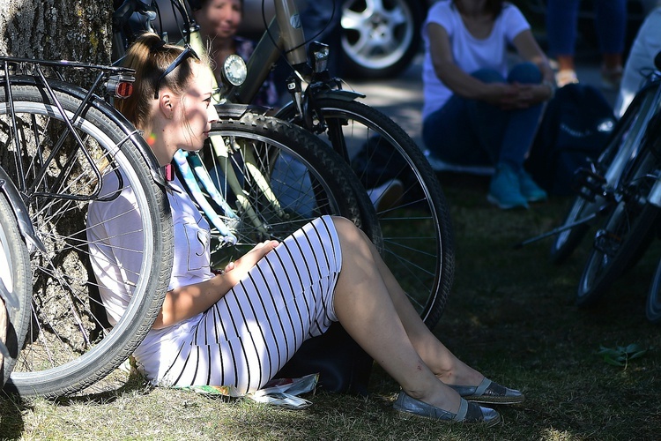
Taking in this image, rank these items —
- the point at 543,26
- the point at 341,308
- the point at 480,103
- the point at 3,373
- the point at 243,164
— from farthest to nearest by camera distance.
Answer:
the point at 543,26, the point at 480,103, the point at 243,164, the point at 341,308, the point at 3,373

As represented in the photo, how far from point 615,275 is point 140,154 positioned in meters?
2.87

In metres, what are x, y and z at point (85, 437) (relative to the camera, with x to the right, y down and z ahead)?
(-0.65, 0.57, 4.77)

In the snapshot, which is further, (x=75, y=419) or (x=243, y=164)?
(x=243, y=164)

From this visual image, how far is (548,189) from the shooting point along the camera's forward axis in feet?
35.8

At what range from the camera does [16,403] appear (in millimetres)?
4949

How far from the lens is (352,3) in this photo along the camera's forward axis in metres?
15.8

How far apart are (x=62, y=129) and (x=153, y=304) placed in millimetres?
893

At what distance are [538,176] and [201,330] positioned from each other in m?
6.11

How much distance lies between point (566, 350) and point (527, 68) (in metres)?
3.77

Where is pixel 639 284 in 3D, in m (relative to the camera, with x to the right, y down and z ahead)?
(1.41, 0.29, 8.21)

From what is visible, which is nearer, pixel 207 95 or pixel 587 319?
pixel 207 95

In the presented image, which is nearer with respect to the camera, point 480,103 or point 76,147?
point 76,147

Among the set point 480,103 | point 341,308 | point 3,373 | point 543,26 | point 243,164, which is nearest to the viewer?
point 3,373

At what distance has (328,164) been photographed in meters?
5.80

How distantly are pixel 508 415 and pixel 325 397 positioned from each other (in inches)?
22.0

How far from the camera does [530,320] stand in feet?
24.9

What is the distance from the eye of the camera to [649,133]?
7.32 metres

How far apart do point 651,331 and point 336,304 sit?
7.14ft

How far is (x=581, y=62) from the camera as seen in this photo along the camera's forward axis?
738 inches

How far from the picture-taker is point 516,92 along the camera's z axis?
33.6ft

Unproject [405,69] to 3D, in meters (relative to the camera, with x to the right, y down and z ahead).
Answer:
(0.70, -1.40, 16.70)

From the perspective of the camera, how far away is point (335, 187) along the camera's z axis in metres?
5.83
